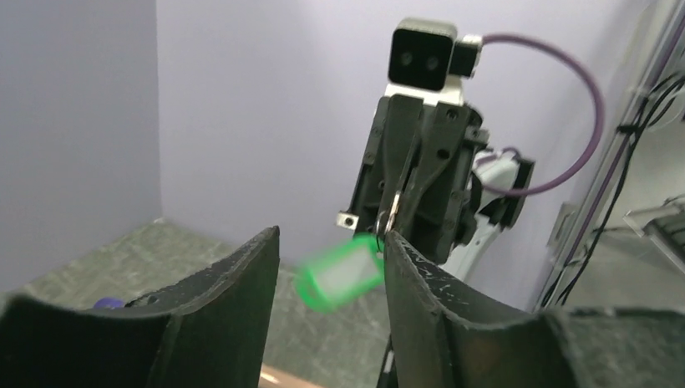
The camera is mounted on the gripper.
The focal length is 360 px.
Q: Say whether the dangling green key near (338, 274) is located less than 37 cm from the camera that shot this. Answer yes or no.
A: yes
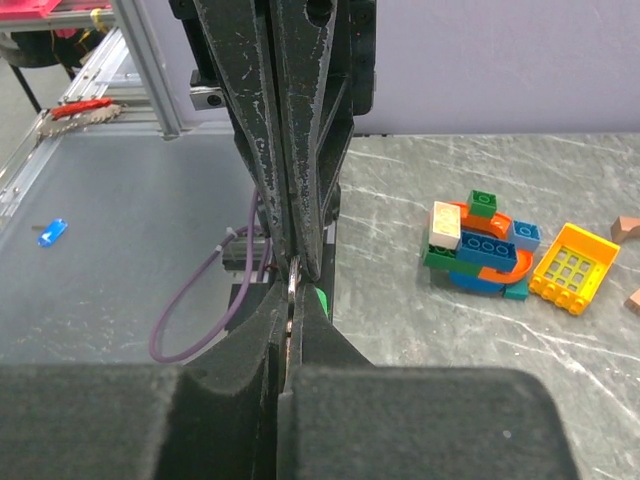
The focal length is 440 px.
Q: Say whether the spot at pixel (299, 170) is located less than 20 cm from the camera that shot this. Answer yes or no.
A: yes
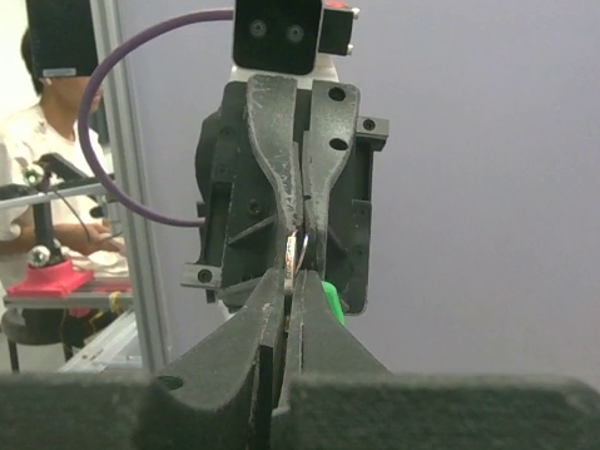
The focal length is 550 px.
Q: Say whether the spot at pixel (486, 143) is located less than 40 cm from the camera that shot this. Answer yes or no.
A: no
